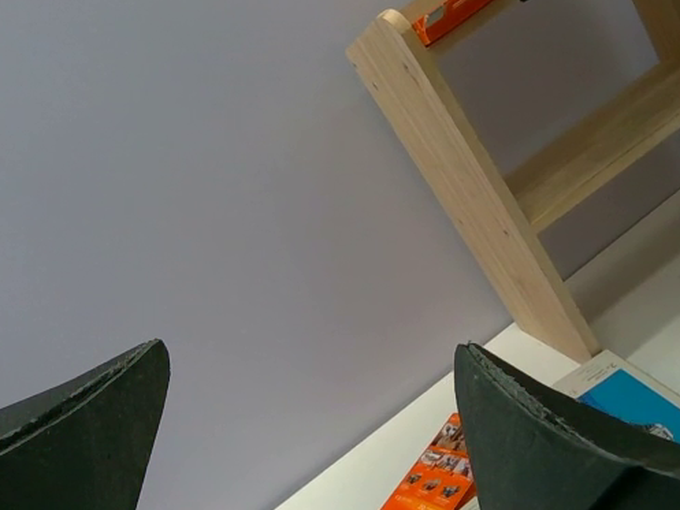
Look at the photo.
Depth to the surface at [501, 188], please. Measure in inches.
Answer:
22.4 inches, roughly.
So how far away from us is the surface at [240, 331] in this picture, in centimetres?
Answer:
The surface at [240, 331] sits about 74.9 centimetres away.
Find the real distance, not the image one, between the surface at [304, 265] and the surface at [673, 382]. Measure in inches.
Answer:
About 18.3 inches apart.
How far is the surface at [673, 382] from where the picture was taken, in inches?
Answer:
It's 22.2 inches away.
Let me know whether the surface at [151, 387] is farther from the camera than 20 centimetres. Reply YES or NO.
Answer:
NO.
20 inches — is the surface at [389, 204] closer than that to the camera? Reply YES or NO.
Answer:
NO.
